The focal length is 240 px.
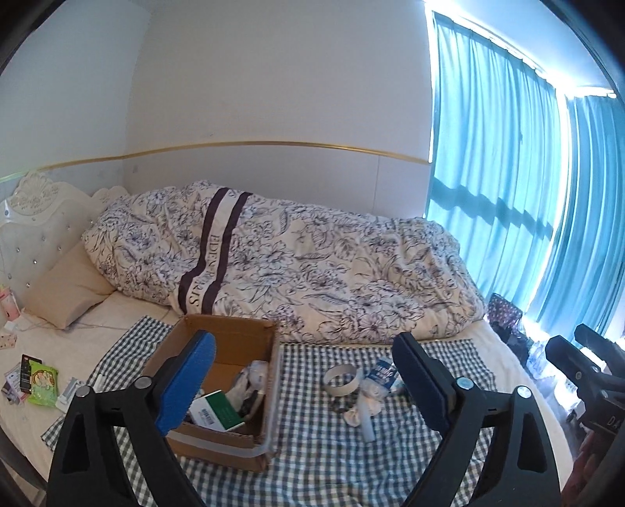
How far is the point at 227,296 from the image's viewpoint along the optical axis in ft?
2.289

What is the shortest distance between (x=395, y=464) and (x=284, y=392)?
11.45 inches

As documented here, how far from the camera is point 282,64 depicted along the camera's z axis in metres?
1.021

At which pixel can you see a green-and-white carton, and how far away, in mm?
[217,410], 344 mm

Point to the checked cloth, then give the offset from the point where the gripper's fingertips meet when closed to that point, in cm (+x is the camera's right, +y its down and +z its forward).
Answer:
(320, 449), offset (3.4, 30.3, 22.4)

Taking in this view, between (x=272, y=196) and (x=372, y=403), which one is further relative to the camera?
(x=272, y=196)

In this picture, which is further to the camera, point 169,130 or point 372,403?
point 169,130

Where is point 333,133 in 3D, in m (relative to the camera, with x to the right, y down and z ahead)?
(0.169, -0.742, 1.177)

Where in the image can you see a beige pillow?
(66, 289)

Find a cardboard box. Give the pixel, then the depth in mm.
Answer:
(273, 376), 363 mm

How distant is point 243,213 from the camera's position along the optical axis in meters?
0.916

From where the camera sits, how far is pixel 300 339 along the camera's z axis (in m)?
0.628

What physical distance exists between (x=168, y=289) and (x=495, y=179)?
195.7cm

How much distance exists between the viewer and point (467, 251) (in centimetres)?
143.5

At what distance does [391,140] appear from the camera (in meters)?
1.161

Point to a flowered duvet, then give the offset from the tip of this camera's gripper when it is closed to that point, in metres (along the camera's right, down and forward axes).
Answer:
(313, 265), offset (0.035, -0.041, 0.697)

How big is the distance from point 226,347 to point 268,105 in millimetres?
1269

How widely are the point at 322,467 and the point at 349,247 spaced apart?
70.2 centimetres

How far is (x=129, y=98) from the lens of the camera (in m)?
1.078

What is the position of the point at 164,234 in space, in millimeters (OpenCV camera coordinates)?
(-555, -133, 846)

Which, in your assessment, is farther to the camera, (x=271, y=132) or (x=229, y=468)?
(x=271, y=132)

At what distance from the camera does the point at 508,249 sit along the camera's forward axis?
1.395 meters
